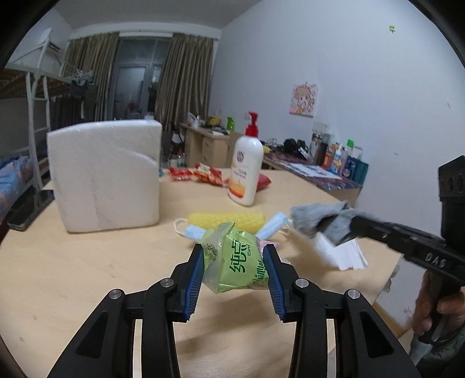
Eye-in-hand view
Q1. Is it false that the yellow sponge is closer to the camera than the green tissue pack?
A1. Yes

Q2. A gripper starting at the camera moves straight at a fixed speed. Which of the yellow sponge or the green tissue pack takes less time to reach?
A2. The green tissue pack

